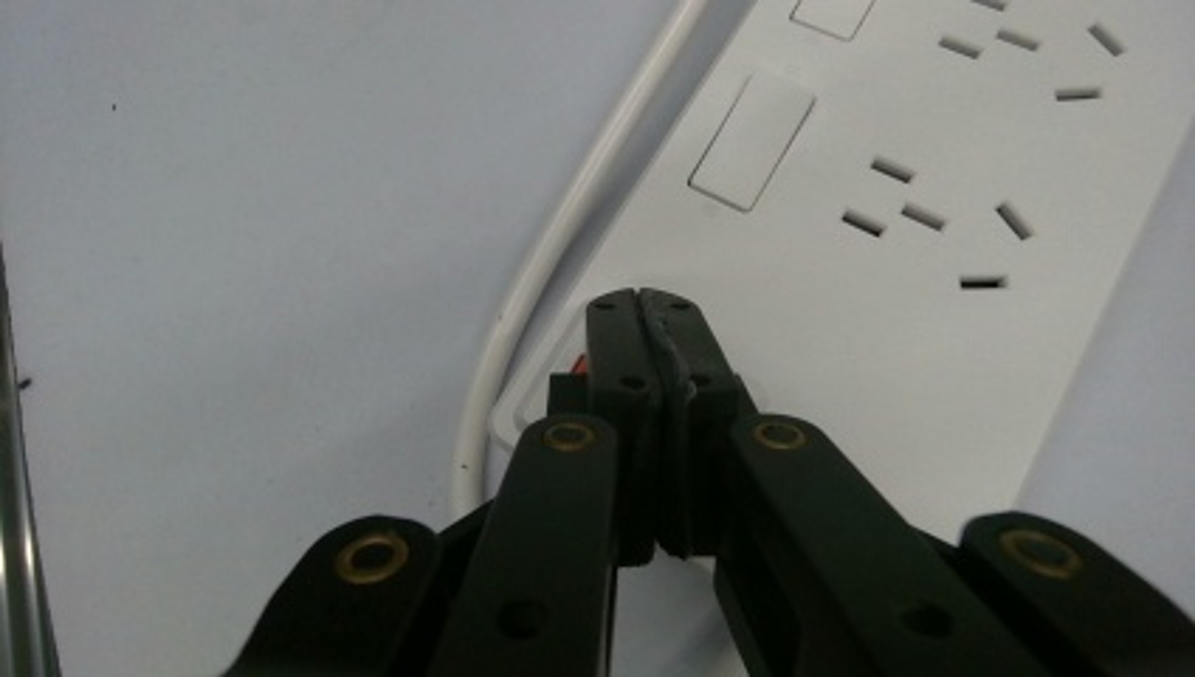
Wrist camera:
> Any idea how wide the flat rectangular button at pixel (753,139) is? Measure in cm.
approximately 1.3 cm
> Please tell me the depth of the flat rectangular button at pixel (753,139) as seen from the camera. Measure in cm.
approximately 12.3 cm
